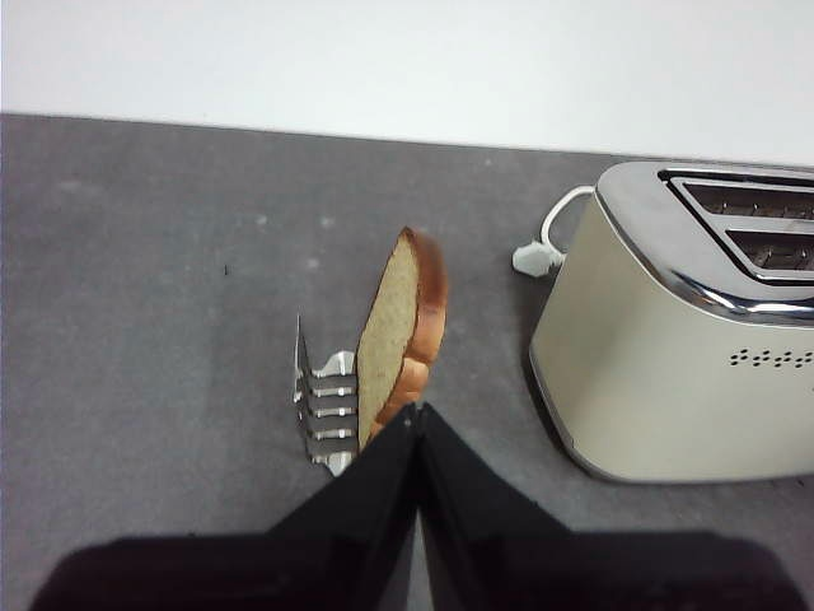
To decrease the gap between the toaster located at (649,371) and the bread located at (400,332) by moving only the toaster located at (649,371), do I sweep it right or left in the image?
Left.
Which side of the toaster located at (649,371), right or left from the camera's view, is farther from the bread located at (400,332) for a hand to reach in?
Right.
